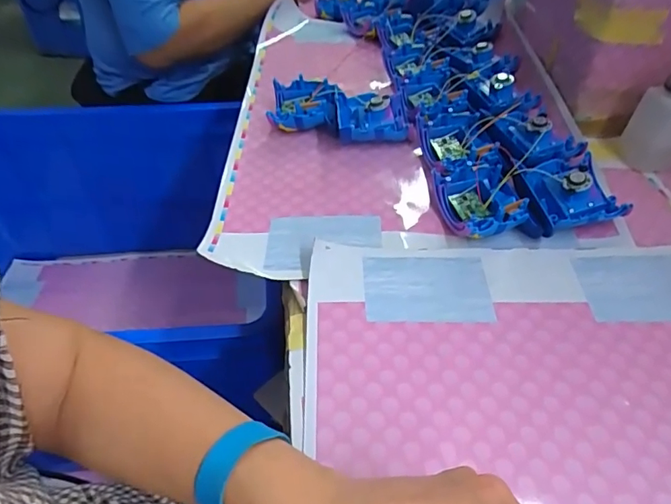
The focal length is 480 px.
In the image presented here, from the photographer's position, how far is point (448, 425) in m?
0.339

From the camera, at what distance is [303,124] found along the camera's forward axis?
56.5 cm

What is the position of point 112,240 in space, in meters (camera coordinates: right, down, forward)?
(-0.473, -0.025, 1.022)

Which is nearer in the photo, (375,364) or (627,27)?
(375,364)

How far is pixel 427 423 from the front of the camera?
0.337 meters

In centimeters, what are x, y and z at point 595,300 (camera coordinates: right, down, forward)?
(22.5, 4.2, 41.3)

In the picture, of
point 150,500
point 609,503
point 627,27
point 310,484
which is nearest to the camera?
point 310,484

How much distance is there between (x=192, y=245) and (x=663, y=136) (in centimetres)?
86.7

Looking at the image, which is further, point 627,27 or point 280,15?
point 280,15

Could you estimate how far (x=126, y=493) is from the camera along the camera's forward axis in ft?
1.431

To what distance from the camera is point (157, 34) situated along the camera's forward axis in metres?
0.763

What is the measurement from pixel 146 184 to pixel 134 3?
0.329m

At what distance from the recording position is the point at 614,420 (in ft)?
1.125

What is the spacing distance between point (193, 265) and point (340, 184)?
611 millimetres

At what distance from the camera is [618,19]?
1.619 ft

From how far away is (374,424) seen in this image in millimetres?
336

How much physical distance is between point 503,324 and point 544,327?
0.034m

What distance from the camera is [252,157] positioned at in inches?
22.08

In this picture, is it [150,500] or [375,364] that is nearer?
[375,364]

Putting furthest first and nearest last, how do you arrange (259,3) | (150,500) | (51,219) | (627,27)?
(51,219)
(259,3)
(627,27)
(150,500)

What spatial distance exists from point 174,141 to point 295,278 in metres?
0.553

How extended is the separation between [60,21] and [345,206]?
84.99 inches

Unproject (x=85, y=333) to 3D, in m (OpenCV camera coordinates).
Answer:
(-0.156, 0.051, 0.301)
